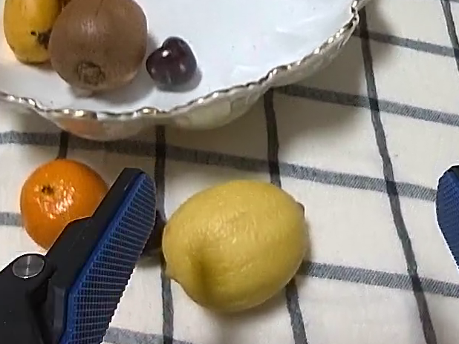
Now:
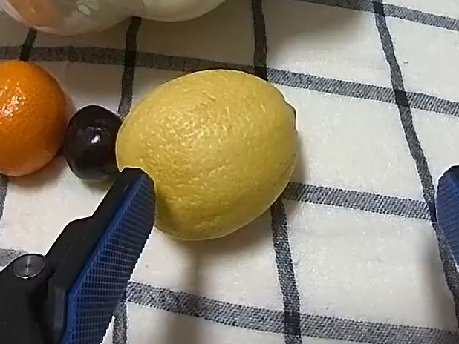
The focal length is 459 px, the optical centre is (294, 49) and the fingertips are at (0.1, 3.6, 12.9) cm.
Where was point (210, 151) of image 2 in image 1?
[241, 252]
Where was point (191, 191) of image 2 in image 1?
[228, 282]
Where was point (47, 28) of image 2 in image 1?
[91, 135]
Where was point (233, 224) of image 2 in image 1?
[257, 300]
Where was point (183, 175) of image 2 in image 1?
[221, 270]
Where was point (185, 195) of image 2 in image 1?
[223, 284]
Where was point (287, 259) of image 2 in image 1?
[300, 321]
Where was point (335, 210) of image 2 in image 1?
[336, 283]
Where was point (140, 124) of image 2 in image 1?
[184, 231]
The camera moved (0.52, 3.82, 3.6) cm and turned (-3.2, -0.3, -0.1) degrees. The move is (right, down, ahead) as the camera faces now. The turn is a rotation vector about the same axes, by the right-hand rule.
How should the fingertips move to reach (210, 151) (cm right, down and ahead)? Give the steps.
In image 1: (241, 252)
Lens distortion: too large to triangulate
Depth by eye ≈ 12.7 cm
Right of the camera = (x - centre x) * depth / focal length = (210 - 294) * 12.7 / 459 = -2.3 cm
Down from the camera = (y - centre y) * depth / focal length = (151 - 49) * 12.7 / 459 = 2.8 cm
Offset = (right, down, depth) - fingertips = (-2.3, 2.8, 12.7) - (0.1, 3.6, 12.9) = (-2.4, -0.8, -0.2) cm
Is that point where the fingertips would close? maybe
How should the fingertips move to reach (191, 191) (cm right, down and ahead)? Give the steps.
In image 1: (228, 282)
Lens distortion: too large to triangulate
Depth by eye ≈ 12.6 cm
Right of the camera ≈ -3.0 cm
Down from the camera ≈ 4.1 cm
Offset = (right, down, depth) - fingertips = (-3.0, 4.1, 12.6) - (0.1, 3.6, 12.9) = (-3.1, 0.5, -0.3) cm
Is that point where the fingertips would close? maybe
